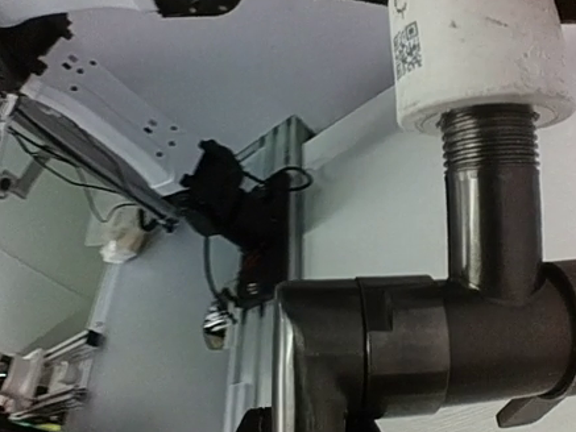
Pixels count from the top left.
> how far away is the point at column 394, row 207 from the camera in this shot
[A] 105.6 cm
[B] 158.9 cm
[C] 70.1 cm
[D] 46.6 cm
[D] 46.6 cm
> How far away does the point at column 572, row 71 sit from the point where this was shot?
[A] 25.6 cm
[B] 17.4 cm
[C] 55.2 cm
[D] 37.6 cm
[D] 37.6 cm
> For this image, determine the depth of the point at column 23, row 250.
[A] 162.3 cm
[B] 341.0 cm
[A] 162.3 cm
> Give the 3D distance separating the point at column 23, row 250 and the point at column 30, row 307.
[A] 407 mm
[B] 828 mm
[A] 407 mm
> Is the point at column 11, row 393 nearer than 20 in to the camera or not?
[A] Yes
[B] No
[B] No
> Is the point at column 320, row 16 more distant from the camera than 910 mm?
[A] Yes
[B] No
[B] No
